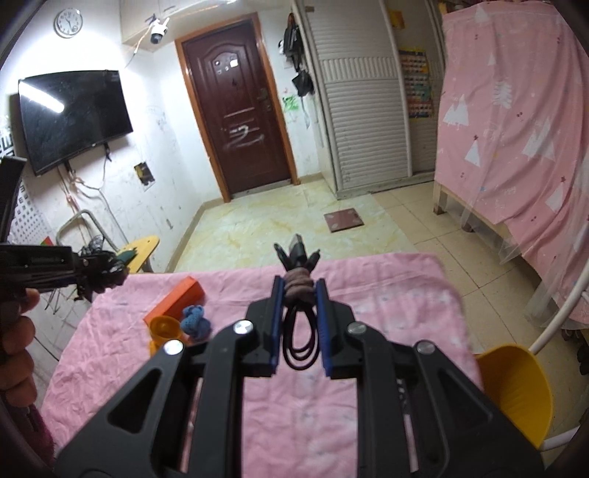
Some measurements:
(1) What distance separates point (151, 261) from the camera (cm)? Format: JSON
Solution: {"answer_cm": 140.0}
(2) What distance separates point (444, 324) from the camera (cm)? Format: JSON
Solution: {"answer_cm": 17.0}
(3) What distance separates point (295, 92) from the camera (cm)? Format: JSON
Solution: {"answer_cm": 202.1}
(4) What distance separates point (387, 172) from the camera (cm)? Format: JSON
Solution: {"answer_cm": 195.0}
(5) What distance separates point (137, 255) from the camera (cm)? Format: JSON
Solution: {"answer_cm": 84.2}
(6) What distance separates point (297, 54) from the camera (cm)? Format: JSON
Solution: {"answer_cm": 143.0}
